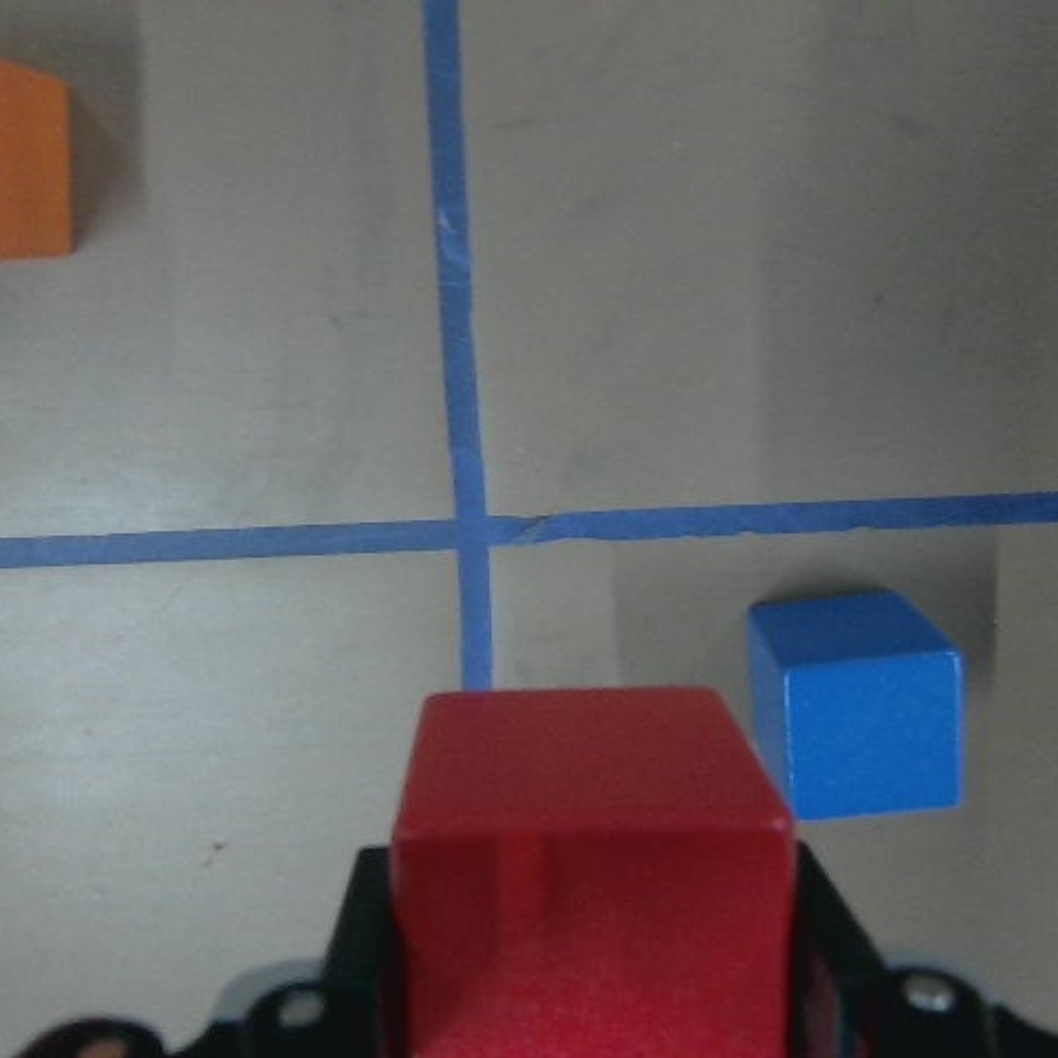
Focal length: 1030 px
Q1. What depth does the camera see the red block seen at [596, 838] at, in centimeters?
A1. 12.8 centimeters

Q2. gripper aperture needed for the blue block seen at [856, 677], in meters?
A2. 0.061 meters

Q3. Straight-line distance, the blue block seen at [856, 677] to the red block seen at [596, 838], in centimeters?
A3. 17.3 centimeters

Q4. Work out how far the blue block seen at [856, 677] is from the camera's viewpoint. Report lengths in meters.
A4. 0.279 meters

